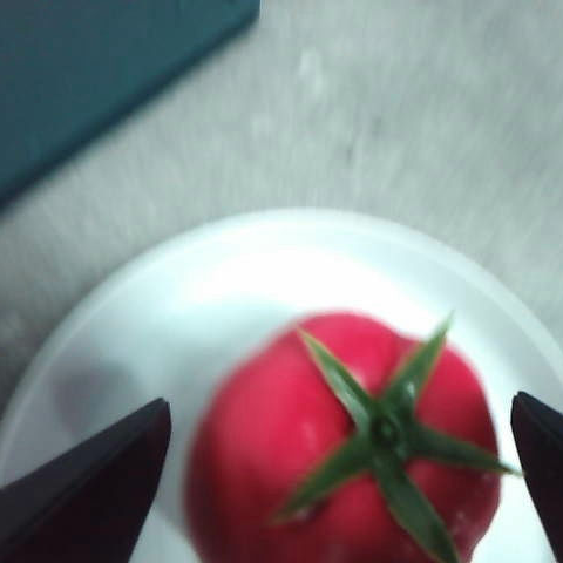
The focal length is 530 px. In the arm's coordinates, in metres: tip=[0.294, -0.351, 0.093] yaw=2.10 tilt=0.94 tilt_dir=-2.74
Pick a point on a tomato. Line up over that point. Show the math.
Tomato: at (346, 459)
Spot straight below the gripper: (347, 410)
Gap right in the image ≈ -0.001 m
Gap up in the image ≈ -0.012 m
Image right, in the arm's axes = (cos(yaw), sin(yaw)) = (cos(2.10), sin(2.10)) = (-0.505, 0.863)
Image up, in the arm's axes = (-sin(yaw), cos(yaw)) = (-0.863, -0.505)
Move = gap right × image right + gap up × image up = -0.001 × (-0.505, 0.863) + (-0.012) × (-0.863, -0.505) = (0.011, 0.005) m
Target = tip + move = (0.294, -0.351) + (0.011, 0.005) = (0.305, -0.346) m
Length of the move = √(0.011² + 0.005²) = 0.012 m
Lined up to begin with (within 0.02 m)? 0.012 < 0.02, so yes
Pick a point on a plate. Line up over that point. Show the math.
Plate: at (253, 270)
Spot straight below the gripper: (347, 410)
Gap right in the image ≈ -0.027 m
Gap up in the image ≈ 0.069 m
Image right, in the arm's axes = (cos(yaw), sin(yaw)) = (cos(2.10), sin(2.10)) = (-0.505, 0.863)
Image up, in the arm's axes = (-sin(yaw), cos(yaw)) = (-0.863, -0.505)
Move = gap right × image right + gap up × image up = -0.027 × (-0.505, 0.863) + 0.069 × (-0.863, -0.505) = (-0.046, -0.058) m
Target = tip + move = (0.294, -0.351) + (-0.046, -0.058) = (0.248, -0.409) m
Length of the move = √((-0.046)² + (-0.058)²) = 0.074 m
Lined up to begin with (within 0.02 m)? 0.074 ≥ 0.02, so no
